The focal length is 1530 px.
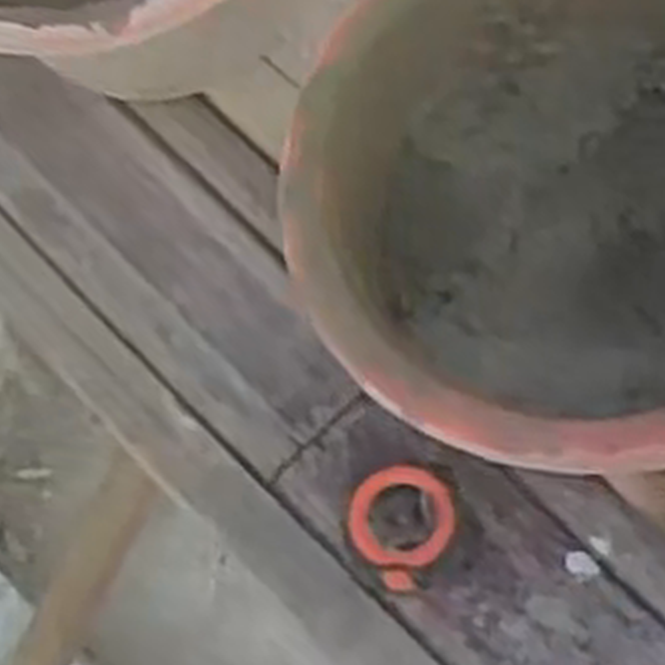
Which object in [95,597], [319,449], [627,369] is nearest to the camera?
[627,369]

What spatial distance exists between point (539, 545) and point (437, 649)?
3.06 inches

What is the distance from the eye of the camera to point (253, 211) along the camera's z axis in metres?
0.881

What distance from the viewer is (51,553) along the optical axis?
218.9 cm

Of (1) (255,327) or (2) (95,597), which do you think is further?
(2) (95,597)

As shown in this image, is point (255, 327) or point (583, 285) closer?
point (583, 285)

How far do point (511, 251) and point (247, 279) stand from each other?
0.597ft

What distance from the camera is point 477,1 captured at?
736mm

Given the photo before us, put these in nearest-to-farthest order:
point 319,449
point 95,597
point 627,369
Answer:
point 627,369, point 319,449, point 95,597

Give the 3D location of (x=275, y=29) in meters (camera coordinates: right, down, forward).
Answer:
(-0.035, -0.182, 0.911)

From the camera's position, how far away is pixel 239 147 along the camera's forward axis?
0.890 meters

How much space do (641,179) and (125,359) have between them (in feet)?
0.998

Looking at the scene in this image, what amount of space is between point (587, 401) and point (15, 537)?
1564 millimetres

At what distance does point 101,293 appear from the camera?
2.859 ft

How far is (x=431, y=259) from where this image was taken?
2.427 feet

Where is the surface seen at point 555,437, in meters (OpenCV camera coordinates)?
(0.095, 0.045, 0.653)

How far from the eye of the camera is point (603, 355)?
0.710 metres

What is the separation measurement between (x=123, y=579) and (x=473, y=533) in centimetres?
137.8

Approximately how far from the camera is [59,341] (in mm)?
877

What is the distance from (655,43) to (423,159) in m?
0.136

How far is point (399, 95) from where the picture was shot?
73.3 cm

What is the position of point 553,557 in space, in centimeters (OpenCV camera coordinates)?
(11.9, 12.1, 82.8)
